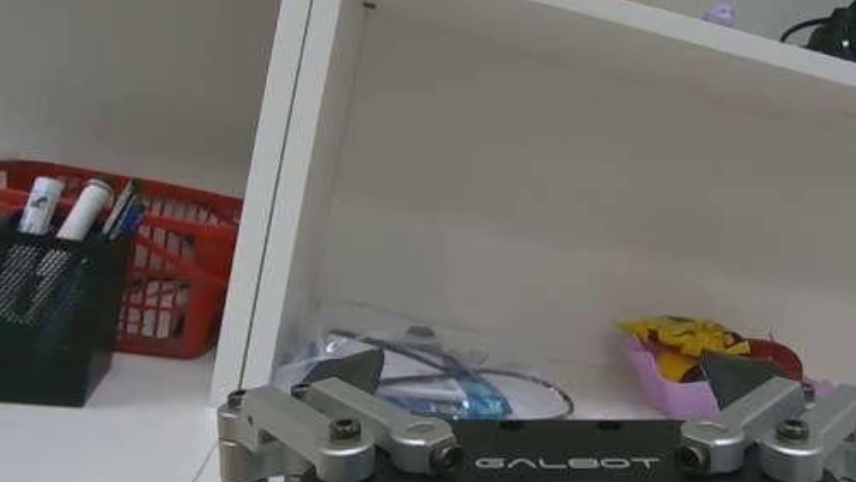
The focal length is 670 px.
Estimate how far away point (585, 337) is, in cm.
75.9
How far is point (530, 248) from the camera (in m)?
0.737
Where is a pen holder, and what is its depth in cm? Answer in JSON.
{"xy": [46, 293], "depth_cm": 41.5}
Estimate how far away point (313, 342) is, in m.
0.520
